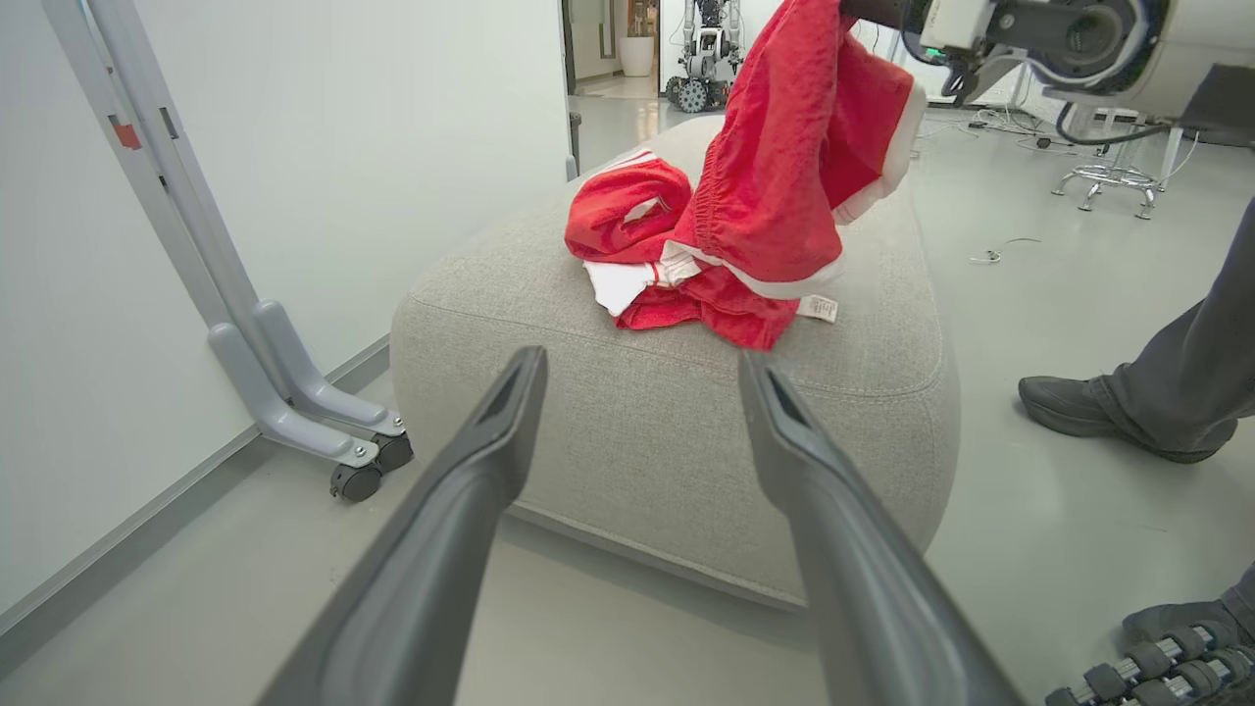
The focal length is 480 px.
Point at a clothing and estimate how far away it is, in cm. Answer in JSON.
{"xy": [808, 155], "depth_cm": 27.3}
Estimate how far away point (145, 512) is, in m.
0.564
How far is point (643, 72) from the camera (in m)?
4.857
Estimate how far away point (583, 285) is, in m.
0.446
